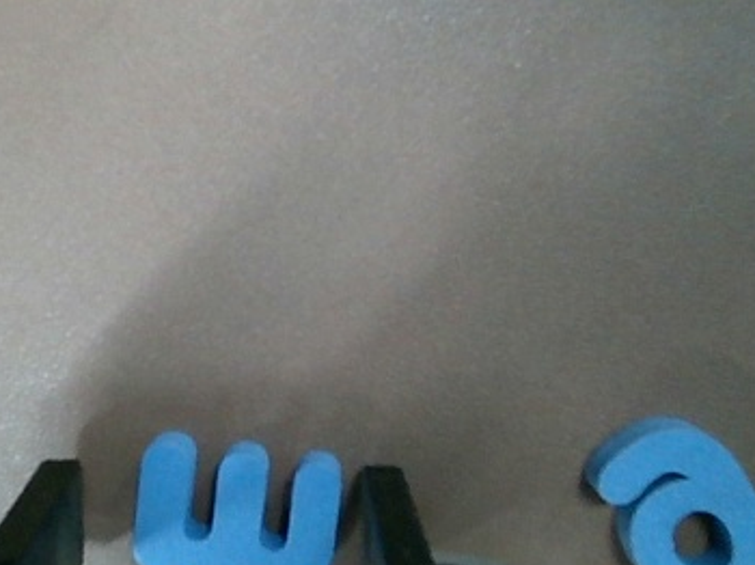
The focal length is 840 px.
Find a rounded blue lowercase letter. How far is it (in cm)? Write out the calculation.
Position in the image: (687, 518)
Edge pixels: (624, 550), (747, 479)
Apparent size = sqrt((747 - 624)**2 + (550 - 479)**2) = 142 px
Physical size ~ 2.4 cm
Depth = focal length * physical size / apparent size = 840 * 2.4 / 142 = 14.2 cm
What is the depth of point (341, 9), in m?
0.153
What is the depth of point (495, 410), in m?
0.152
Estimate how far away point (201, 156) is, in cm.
15.6
